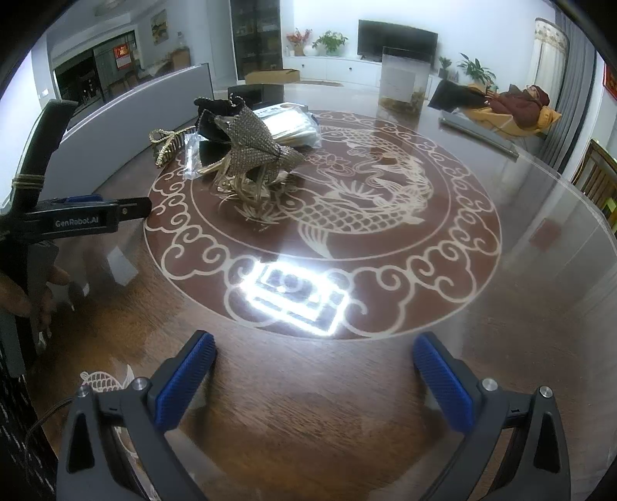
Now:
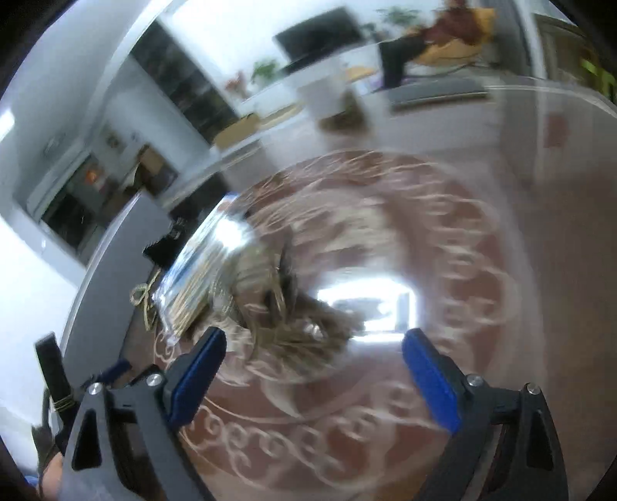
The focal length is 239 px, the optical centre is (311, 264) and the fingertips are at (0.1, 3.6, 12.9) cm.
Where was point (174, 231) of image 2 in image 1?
[231, 101]
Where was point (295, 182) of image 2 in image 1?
[354, 123]
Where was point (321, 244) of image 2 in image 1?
[373, 163]
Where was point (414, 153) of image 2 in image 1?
[451, 153]
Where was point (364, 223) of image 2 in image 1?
[411, 167]
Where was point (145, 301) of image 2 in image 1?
[169, 141]
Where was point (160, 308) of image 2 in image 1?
[190, 148]
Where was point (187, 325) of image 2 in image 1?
[216, 167]
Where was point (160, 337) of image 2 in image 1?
[169, 175]
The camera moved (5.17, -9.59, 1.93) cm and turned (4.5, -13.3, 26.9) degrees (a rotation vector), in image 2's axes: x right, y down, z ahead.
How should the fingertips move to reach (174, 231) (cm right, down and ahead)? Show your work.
Match in image 1: (231, 101)
Lens distortion: too large to triangulate
Depth by eye ~ 27.7 cm
Right of the camera ~ -18.3 cm
Down from the camera ~ -4.4 cm
From the fingertips = (right, down, depth) - fingertips = (-18.3, -4.4, 27.7) - (0.1, 3.6, 12.9) = (-18.4, -8.0, 14.8) cm
Would closing now pinch that exact spot? no
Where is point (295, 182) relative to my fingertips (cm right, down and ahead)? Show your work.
Match in image 1: (354, 123)
Lens distortion: too large to triangulate
Depth by eye ~ 26.6 cm
Right of the camera ~ -1.9 cm
Down from the camera ~ -9.6 cm
From the fingertips = (right, down, depth) - fingertips = (-1.9, -9.6, 26.6) - (0.1, 3.6, 12.9) = (-2.0, -13.2, 13.7) cm
Would closing now pinch that exact spot? no
